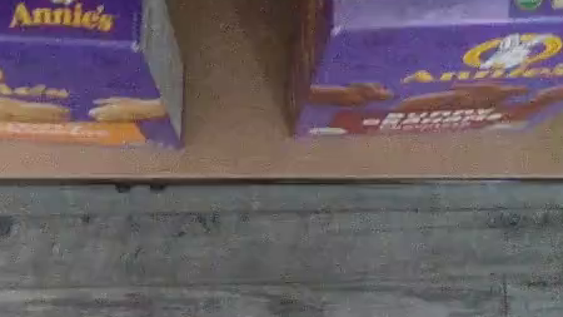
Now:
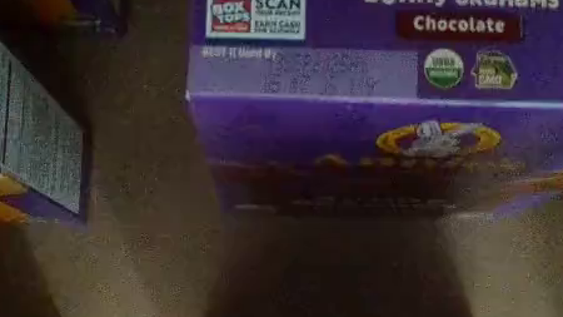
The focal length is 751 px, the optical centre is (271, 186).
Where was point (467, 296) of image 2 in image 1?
hidden
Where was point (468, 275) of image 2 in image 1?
hidden
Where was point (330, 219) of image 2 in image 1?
out of view
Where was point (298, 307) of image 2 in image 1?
hidden
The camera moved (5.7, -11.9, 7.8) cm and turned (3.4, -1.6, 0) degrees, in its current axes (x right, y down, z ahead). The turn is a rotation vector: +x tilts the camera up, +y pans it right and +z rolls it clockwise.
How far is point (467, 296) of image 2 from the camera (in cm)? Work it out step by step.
In image 1: hidden, so can't triangulate
Depth ≈ 37.7 cm
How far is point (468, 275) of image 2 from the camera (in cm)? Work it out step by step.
In image 1: hidden, so can't triangulate
Depth ≈ 37.9 cm
